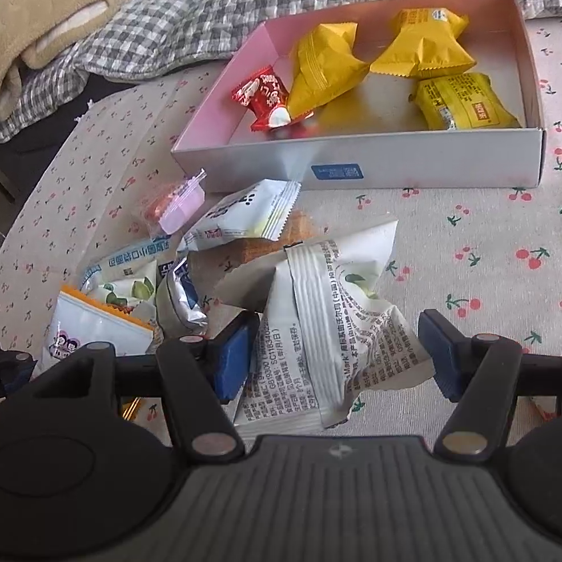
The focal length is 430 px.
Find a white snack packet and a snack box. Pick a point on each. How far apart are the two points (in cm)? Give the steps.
White snack packet: pixel (330, 341), depth ≈ 11.7 cm
Snack box: pixel (369, 137), depth ≈ 23.7 cm
Difference across the image ≈ 8.3 cm
Depth difference = 23.7 - 11.7 = 12.0 cm
Distance = √(difference across the image² + depth difference²) = √(8.3² + 12.0²) = 14.6 cm
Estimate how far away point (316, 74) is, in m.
0.310
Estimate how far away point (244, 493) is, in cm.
4.5
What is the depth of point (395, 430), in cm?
17.8
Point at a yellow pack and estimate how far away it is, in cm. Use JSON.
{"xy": [457, 101], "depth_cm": 25.7}
